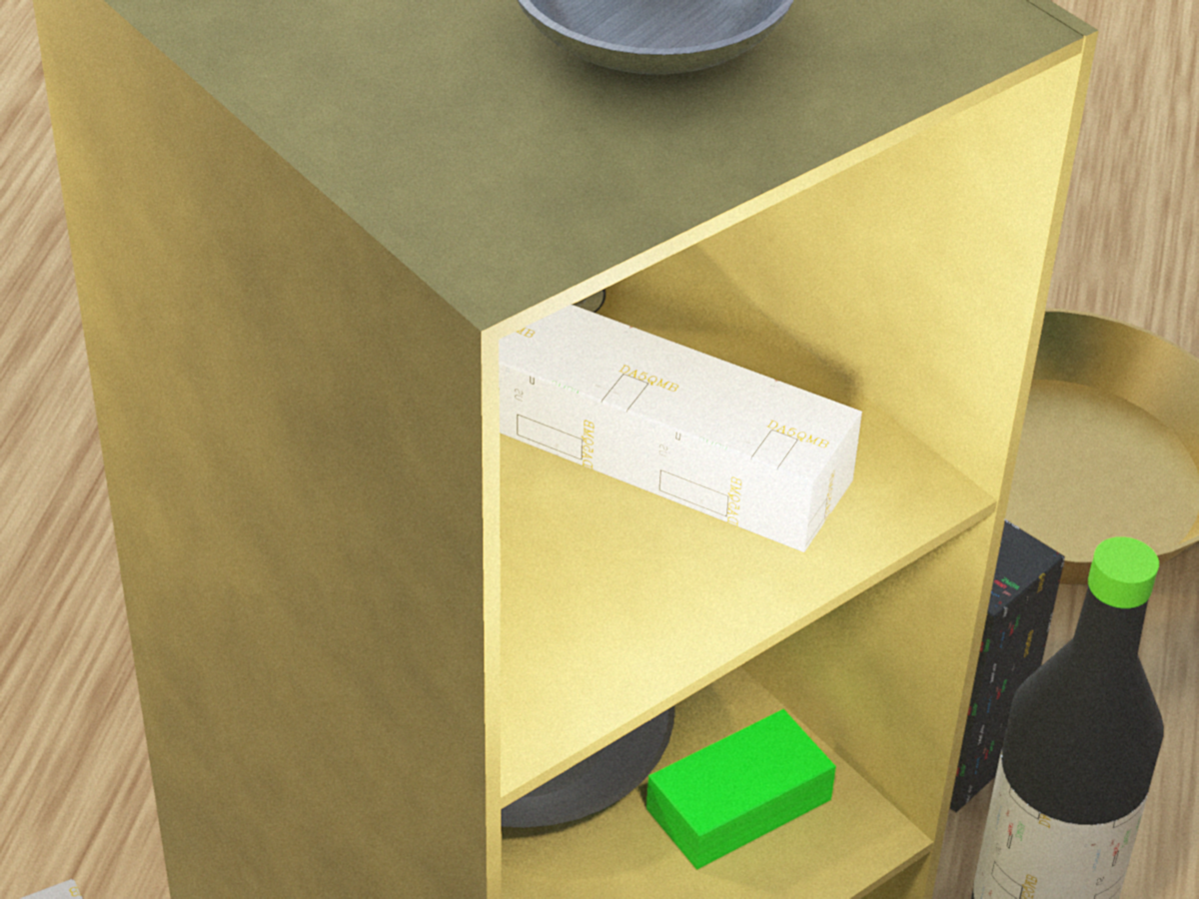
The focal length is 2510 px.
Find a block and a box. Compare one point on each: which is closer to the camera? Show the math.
Block: pixel (740, 788), depth ≈ 113.4 cm
Box: pixel (678, 423), depth ≈ 96.8 cm
Compare the depths: 96.8 < 113.4
Closer to the camera: box
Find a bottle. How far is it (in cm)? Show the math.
Location: (1078, 749)
Edges: (1010, 709), (1161, 741)
Apparent size = √((1161 - 1010)² + (741 - 709)²) = 154 px
True size ≈ 7.5 cm
Distance = focal length × true size / apparent size = 2510 × 7.5 / 154 = 122.2 cm
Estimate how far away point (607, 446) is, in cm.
99.0
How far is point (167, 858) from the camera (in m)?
1.237
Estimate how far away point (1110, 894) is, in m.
1.306
